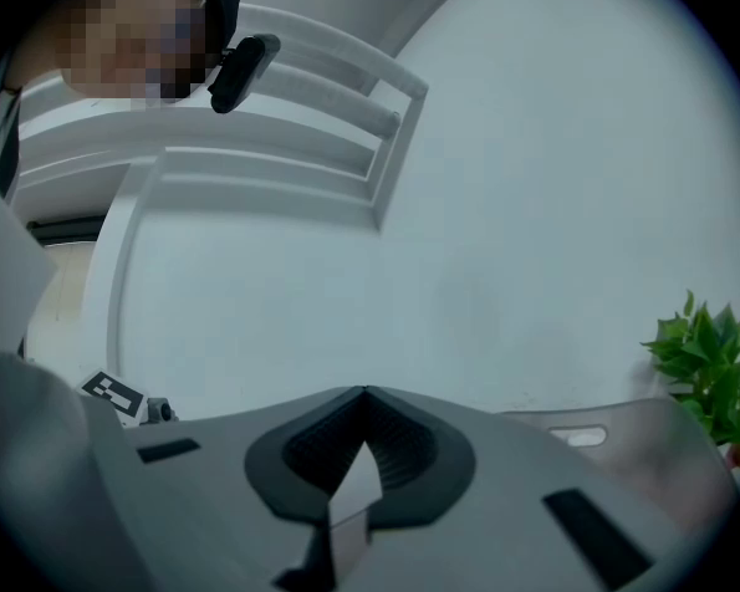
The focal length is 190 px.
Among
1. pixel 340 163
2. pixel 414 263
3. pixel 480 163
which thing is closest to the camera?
pixel 480 163

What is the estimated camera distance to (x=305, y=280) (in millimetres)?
583

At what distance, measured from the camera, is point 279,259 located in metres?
0.555

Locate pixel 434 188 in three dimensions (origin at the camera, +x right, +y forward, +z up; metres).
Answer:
(0.214, 0.550, 0.351)

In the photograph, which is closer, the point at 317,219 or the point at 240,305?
the point at 240,305

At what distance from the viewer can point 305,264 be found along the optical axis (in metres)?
0.596

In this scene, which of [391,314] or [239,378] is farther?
[391,314]

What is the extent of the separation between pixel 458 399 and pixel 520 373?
21.1 cm

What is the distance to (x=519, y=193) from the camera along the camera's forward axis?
0.343 meters

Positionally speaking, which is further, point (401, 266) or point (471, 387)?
point (401, 266)

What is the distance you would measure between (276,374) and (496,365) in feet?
1.914

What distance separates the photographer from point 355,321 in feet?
2.086

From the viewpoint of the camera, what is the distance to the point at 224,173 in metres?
0.509

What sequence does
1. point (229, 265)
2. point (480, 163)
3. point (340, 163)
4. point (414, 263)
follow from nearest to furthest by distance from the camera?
1. point (480, 163)
2. point (229, 265)
3. point (414, 263)
4. point (340, 163)

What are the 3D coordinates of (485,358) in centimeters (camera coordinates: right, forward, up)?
(30.3, 43.9, -16.5)

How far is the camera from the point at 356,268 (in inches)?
27.51

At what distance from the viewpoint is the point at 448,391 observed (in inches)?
20.88

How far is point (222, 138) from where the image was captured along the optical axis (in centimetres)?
51.0

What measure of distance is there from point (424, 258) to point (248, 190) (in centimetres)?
67.2

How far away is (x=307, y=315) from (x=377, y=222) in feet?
1.715

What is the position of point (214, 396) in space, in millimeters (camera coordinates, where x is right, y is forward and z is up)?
(-406, 372, -267)

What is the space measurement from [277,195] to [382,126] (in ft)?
1.806

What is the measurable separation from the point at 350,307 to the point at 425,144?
0.649 m
